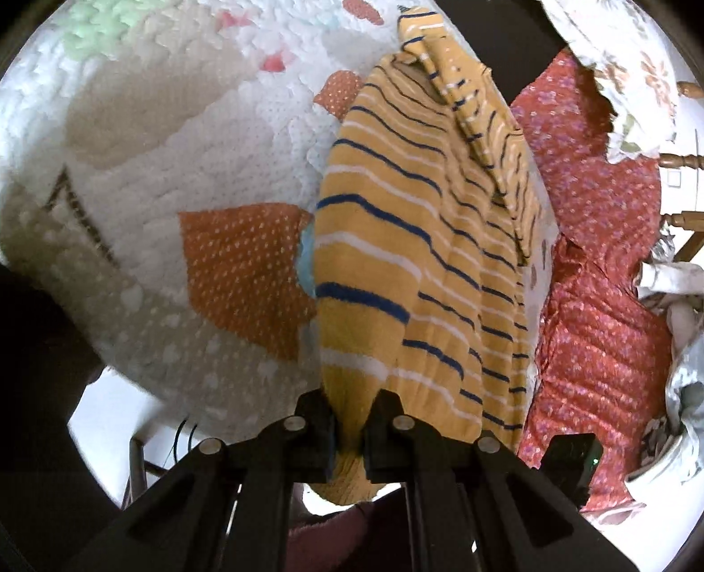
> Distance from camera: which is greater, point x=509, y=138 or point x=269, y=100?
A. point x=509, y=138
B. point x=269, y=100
A.
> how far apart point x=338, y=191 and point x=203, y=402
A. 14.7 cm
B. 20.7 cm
A.
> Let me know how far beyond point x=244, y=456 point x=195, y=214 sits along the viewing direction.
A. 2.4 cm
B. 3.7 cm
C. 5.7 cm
C.
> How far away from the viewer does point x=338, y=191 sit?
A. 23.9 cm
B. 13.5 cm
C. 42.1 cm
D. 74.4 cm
B.
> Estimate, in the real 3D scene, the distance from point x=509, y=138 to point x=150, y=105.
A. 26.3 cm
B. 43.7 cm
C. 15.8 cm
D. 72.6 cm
B.
